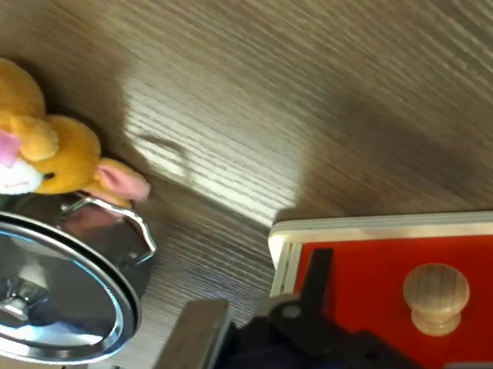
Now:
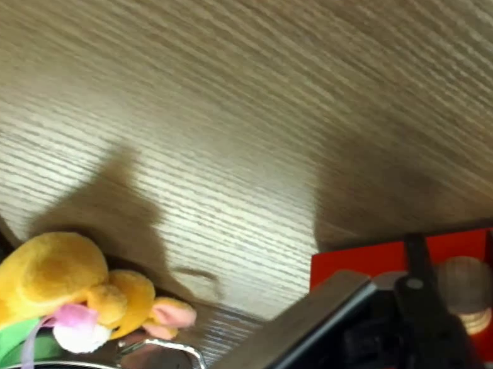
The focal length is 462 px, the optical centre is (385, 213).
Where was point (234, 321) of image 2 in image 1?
[196, 205]
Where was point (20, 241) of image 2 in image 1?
out of view
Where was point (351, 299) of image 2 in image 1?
on the gripper
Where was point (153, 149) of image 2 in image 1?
out of view
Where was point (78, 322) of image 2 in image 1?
out of view
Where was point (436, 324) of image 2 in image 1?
on the gripper
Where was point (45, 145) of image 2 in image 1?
out of view
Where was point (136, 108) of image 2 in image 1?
out of view
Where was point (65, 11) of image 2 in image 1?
out of view
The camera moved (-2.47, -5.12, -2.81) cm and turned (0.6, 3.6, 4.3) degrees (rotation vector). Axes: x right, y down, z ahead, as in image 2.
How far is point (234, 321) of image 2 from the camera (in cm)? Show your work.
Match in image 1: (196, 205)
Lens distortion: small
With the camera's turn undone = (196, 205) rotated by (-0.6, -3.6, -4.3) degrees = (161, 225)
Shift in y = 225 - 321 = -96 px
Pixels from centre = 225 - 213 = 12 px
Depth = (focal length * move down - pixels from centre * move ahead) / shift = (462 * (-5.12) - 12 * (-2.81)) / (-96) = (-2365.44 - (-33.72)) / (-96) = -2331.72 / (-96) = 24.3 cm
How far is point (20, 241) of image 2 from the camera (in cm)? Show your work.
Match in image 1: out of view, so can't triangulate
Depth ~ 19.8 cm
